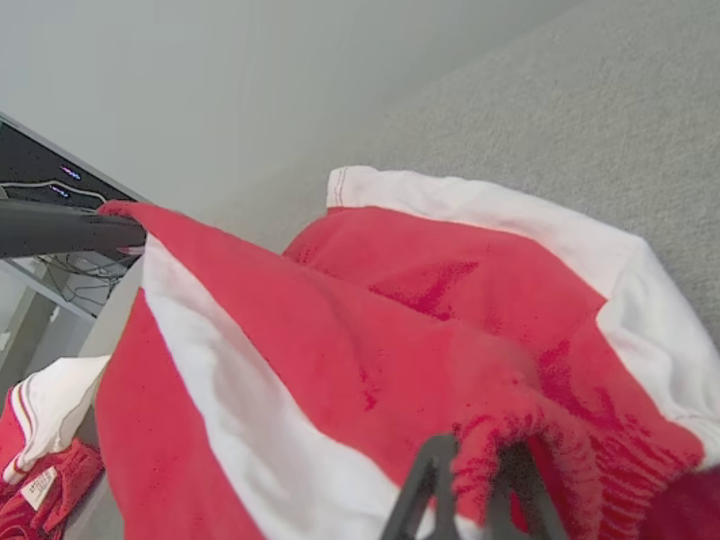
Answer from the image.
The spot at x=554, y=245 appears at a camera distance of 20 centimeters.
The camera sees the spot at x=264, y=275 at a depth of 21 centimeters.
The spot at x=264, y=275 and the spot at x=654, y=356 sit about 12 centimeters from each other.
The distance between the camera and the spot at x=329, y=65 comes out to 77 centimeters.
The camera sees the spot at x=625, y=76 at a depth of 27 centimeters.
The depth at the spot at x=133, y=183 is 107 centimeters.
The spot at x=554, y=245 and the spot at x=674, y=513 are 9 centimeters apart.
